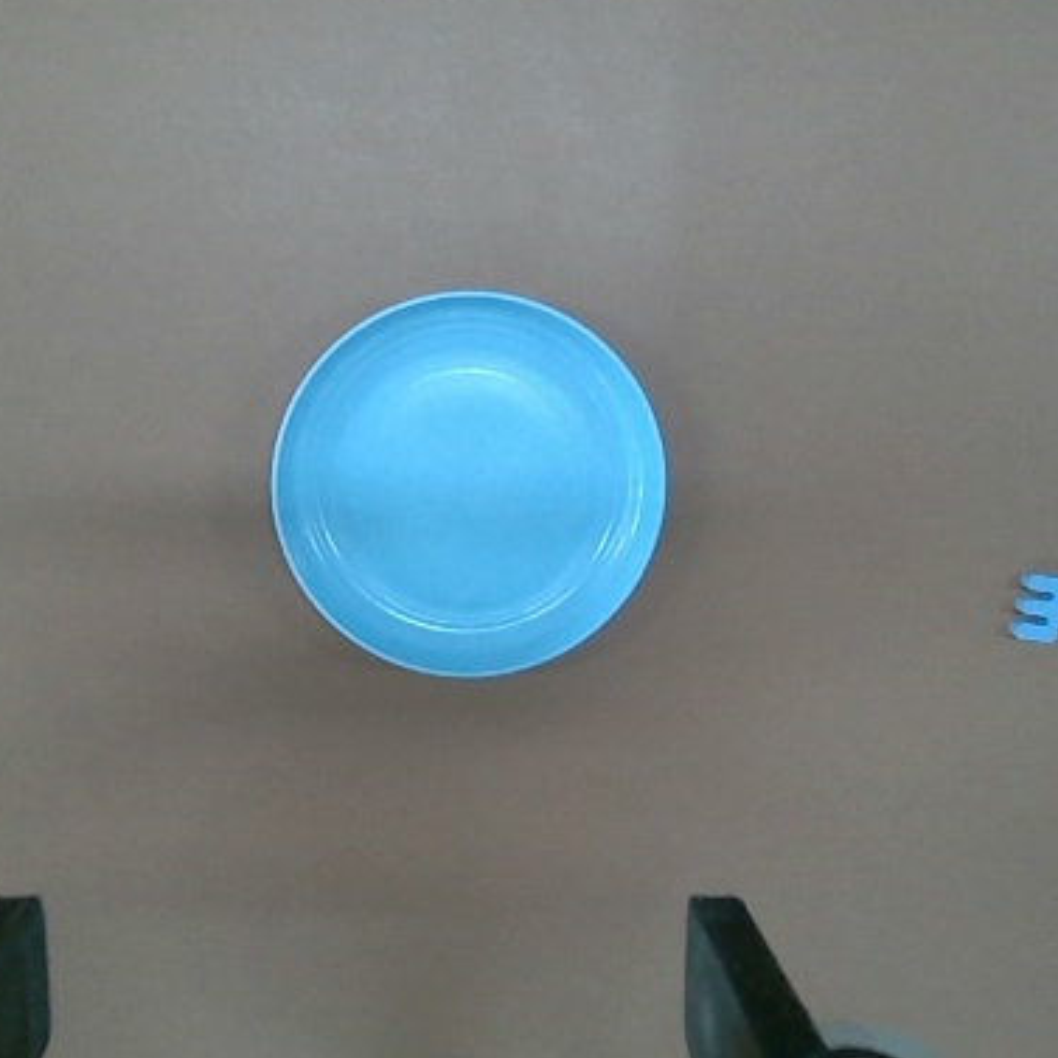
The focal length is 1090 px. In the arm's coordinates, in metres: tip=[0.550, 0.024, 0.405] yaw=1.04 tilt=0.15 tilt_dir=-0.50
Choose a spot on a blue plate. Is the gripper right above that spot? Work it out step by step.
Blue plate: pixel (470, 486)
Spot straight below the gripper: (413, 446)
Gap right in the picture ≈ 0.028 m
Gap up in the picture ≈ -0.022 m
Picture right, in the arm's axes = (cos(yaw), sin(yaw)) = (cos(1.04), sin(1.04)) = (0.506, 0.862)
Picture up, in the arm's axes = (-sin(yaw), cos(yaw)) = (-0.862, 0.506)
Move = gap right × picture right + gap up × picture up = 0.028 × (0.506, 0.862) + (-0.022) × (-0.862, 0.506) = (0.033, 0.013) m
Target = tip + move = (0.550, 0.024) + (0.033, 0.013) = (0.583, 0.037) m
Distance to move = √(0.033² + 0.013²) = 0.035 m
Lined up (within 0.02 m)? 0.035 ≥ 0.02, so no
